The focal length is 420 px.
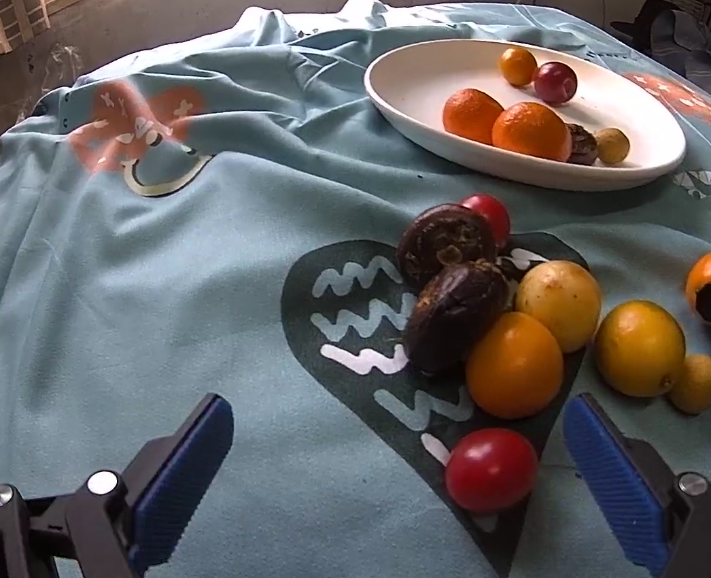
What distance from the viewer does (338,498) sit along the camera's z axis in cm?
12.9

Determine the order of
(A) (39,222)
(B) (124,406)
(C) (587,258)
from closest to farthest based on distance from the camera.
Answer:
(B) (124,406), (C) (587,258), (A) (39,222)

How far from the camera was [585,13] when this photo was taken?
96.2 cm

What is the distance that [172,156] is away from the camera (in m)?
0.28

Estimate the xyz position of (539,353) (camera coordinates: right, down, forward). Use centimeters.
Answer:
(6.2, 2.2, 13.2)

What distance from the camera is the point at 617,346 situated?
13.3 cm

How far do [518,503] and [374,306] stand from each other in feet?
0.34

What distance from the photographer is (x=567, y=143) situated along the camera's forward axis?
0.676 ft

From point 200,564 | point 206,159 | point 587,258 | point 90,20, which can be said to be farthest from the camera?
point 90,20

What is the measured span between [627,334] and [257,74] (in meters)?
0.36

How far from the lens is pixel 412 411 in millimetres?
150

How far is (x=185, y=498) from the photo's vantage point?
0.267ft

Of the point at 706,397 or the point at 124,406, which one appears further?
the point at 124,406

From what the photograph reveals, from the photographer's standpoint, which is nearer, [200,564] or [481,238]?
[200,564]

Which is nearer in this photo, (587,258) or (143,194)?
(587,258)

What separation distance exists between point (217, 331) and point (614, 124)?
34.3 cm

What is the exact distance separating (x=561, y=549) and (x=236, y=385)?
13.7cm

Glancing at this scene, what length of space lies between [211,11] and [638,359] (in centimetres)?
115.4

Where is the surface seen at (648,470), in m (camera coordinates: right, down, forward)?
(0.061, 0.039, 0.066)

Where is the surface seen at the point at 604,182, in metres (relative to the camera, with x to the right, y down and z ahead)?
(0.138, -0.060, 0.198)

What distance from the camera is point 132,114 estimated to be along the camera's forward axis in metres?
0.28

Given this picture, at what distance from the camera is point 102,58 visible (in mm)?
857

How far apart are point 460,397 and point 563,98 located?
0.28 metres
